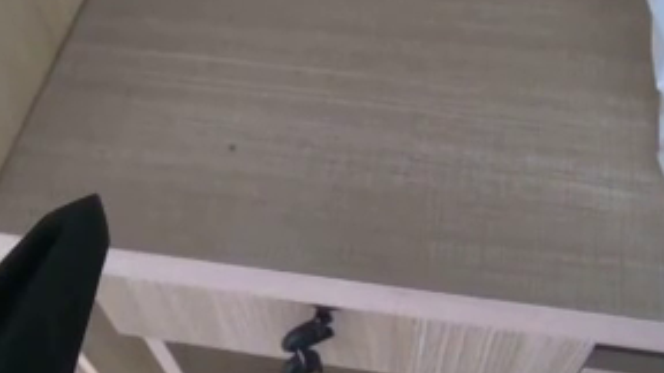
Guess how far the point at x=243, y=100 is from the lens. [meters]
0.414
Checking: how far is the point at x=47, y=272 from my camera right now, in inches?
4.0
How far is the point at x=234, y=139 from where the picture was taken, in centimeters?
39.8
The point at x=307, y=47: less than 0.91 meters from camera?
Yep
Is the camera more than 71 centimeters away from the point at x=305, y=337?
Nope
